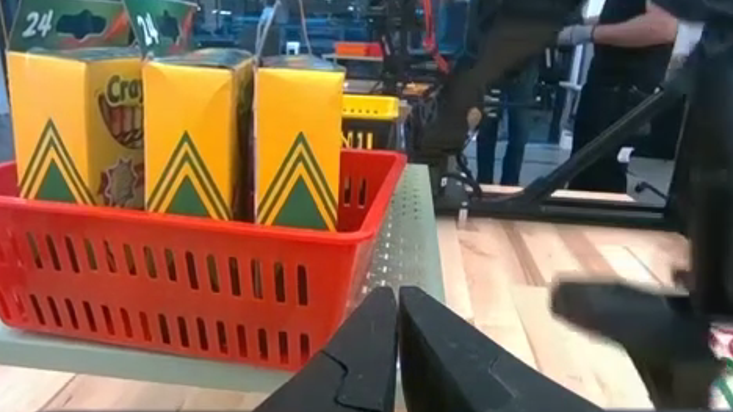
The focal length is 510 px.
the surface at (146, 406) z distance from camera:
0.359 metres
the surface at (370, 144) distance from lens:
0.368 metres
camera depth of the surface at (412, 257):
0.274 metres
